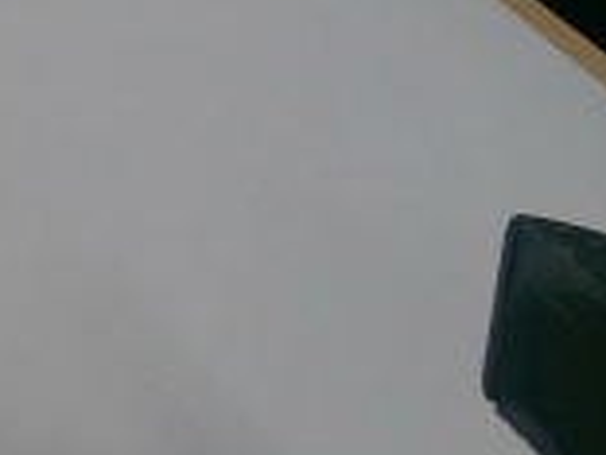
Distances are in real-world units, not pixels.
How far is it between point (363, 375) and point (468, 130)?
0.465ft

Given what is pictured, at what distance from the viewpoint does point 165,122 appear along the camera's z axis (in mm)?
247

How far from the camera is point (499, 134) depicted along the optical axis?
343 mm

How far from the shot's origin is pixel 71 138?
0.221 m

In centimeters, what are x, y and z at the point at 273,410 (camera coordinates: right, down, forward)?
(-0.7, 4.2, 19.7)

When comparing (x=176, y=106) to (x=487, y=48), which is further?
(x=487, y=48)

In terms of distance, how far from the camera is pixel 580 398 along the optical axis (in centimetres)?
9.0

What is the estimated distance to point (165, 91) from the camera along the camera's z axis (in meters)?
0.256

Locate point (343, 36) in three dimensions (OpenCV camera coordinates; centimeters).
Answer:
(1.4, -7.4, 33.8)

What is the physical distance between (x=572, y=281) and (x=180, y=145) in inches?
6.56

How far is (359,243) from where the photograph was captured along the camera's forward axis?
255 millimetres

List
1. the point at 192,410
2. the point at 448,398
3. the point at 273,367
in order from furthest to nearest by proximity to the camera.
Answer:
the point at 448,398
the point at 273,367
the point at 192,410

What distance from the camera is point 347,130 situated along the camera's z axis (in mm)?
293

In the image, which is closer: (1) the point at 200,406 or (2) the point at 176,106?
(1) the point at 200,406

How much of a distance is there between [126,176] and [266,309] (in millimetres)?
50

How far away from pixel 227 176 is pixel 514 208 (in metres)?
0.114

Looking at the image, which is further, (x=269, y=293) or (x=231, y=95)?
(x=231, y=95)

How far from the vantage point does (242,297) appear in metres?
0.216

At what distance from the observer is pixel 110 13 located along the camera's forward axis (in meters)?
0.269

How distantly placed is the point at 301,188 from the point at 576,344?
0.171 m

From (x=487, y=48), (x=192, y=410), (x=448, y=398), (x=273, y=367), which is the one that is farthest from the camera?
(x=487, y=48)

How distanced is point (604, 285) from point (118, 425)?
113 millimetres

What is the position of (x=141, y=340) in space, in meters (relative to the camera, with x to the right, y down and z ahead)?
(-0.036, 0.026, 0.190)
